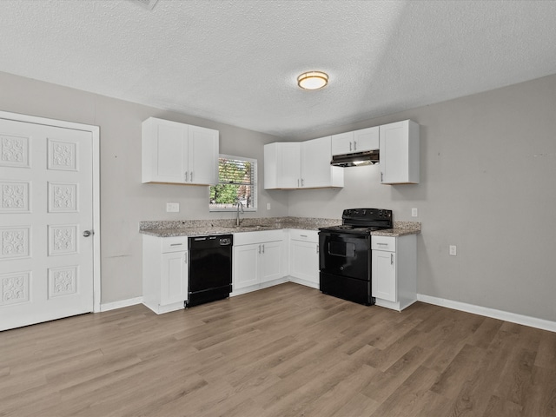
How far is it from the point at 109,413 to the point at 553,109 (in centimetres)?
452

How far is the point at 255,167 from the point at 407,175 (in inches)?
98.5

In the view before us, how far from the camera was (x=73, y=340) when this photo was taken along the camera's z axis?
2.75m

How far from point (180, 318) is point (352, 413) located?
2.13 m

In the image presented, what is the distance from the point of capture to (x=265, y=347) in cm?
263

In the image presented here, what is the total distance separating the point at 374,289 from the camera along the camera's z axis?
365 cm

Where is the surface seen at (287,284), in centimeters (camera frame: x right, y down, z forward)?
(14, 120, 468)

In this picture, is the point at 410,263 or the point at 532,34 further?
the point at 410,263

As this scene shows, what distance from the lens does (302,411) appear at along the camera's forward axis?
71.4 inches

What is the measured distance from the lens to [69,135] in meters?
3.28

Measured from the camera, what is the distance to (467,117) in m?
3.50

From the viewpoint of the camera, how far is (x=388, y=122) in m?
4.22

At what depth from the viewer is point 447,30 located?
2.21 meters

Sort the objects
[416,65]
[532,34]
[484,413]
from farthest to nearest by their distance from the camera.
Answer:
[416,65]
[532,34]
[484,413]

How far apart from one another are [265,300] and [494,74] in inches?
141

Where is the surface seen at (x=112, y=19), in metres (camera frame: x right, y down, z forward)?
(-1.17, -1.34, 2.10)

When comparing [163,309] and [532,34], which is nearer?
[532,34]

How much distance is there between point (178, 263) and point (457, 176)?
3.50m

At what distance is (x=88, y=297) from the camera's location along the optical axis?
11.2 feet

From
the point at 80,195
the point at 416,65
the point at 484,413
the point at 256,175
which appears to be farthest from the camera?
the point at 256,175

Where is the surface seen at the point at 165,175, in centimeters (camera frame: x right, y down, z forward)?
(-142, -41, 373)

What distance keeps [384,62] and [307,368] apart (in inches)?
106

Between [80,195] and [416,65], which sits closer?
[416,65]
